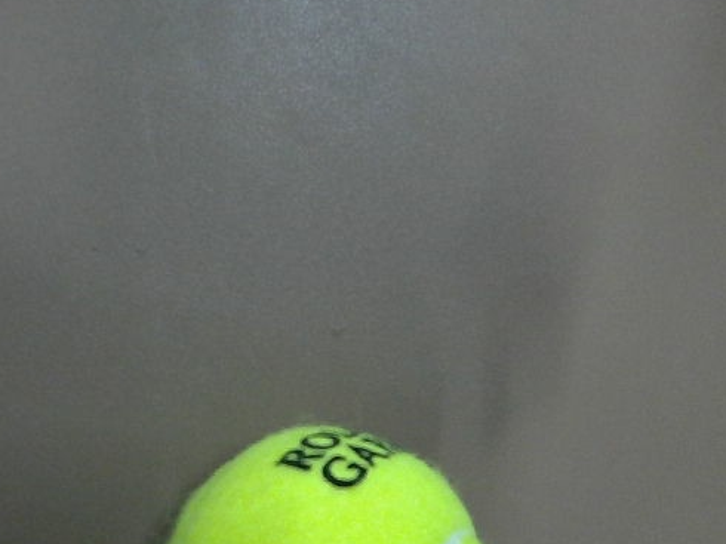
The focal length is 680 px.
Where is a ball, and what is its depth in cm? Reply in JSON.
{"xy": [322, 501], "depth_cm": 12.7}
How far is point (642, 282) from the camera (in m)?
0.199
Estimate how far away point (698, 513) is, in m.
0.198
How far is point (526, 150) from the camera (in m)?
0.196
